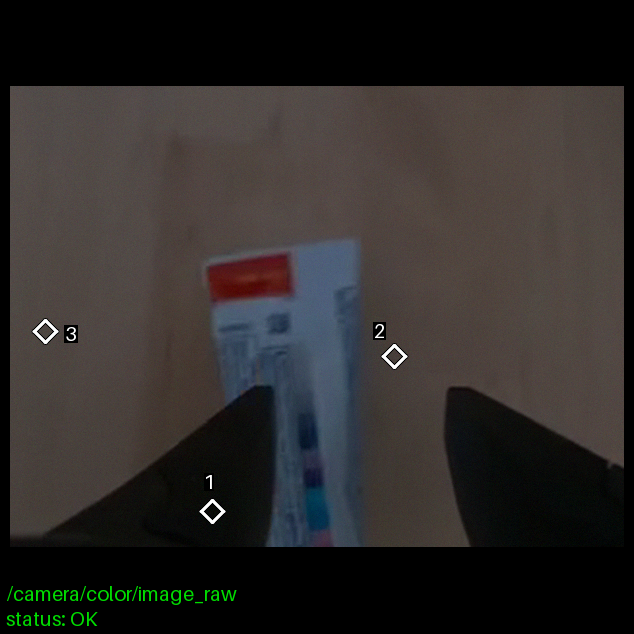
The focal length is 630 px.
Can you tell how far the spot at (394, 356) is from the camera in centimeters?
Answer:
15.5 centimeters
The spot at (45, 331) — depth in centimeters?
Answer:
14.4 centimeters
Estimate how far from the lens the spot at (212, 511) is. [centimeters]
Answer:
6.6 centimeters
